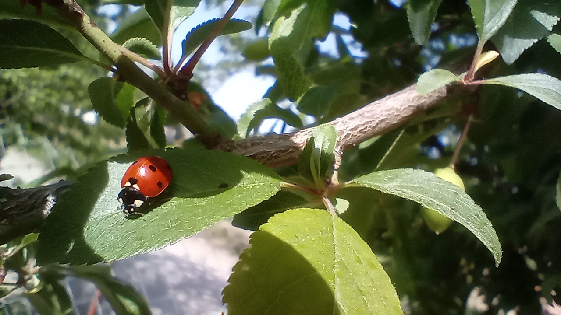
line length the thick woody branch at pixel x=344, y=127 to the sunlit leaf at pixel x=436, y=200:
0.019 m
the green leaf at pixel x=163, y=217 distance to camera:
0.050 m
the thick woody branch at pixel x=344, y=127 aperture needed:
0.004 m
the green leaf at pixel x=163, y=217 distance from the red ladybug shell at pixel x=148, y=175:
0.005 m
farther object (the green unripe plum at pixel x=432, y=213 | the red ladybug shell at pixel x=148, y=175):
The green unripe plum
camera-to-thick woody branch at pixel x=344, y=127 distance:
0.068 m
